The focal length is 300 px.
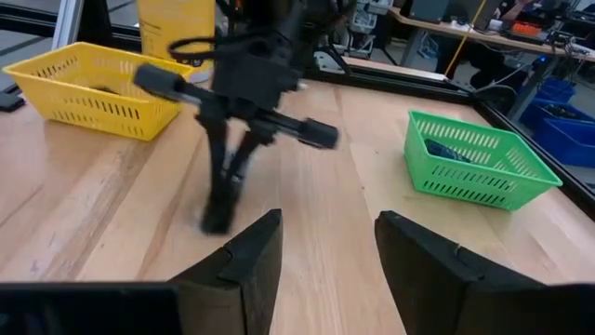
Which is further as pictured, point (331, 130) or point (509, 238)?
point (509, 238)

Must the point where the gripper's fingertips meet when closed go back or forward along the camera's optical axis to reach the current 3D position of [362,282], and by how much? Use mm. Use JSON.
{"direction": "forward", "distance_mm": 134}

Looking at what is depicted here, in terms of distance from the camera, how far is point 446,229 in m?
0.31

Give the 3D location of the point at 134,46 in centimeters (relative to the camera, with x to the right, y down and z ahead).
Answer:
(-29.0, -21.6, 52.4)

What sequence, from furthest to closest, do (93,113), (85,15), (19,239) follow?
(85,15) → (93,113) → (19,239)

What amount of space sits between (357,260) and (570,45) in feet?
9.51

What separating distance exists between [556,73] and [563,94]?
23.7 centimetres

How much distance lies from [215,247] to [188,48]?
1.039 feet

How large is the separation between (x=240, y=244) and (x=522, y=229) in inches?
14.66

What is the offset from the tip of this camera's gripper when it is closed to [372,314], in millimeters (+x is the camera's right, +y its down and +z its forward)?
(43, 89, 113)

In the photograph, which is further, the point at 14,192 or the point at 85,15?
the point at 85,15

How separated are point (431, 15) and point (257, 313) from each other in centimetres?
225.6

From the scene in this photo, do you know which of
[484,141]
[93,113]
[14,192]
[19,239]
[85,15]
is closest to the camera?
[19,239]

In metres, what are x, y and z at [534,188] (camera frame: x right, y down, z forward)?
(0.250, 0.020, 0.319)

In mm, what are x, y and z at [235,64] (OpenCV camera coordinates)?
(-49, -80, 230)

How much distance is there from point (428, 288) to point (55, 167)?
335 mm

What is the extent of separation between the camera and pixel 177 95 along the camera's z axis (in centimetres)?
26.4

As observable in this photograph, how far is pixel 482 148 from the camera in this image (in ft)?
1.34

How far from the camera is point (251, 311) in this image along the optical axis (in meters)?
0.07

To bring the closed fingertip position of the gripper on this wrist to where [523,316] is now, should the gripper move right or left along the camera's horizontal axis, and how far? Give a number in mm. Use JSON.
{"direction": "right", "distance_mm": 23}

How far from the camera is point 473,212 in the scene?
0.34 metres

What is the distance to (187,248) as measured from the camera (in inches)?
9.36

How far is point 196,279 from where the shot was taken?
0.192 ft

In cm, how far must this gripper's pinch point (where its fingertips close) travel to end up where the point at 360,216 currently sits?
20.3

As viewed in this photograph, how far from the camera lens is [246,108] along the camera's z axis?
0.875 ft

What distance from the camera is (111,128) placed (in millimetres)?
324
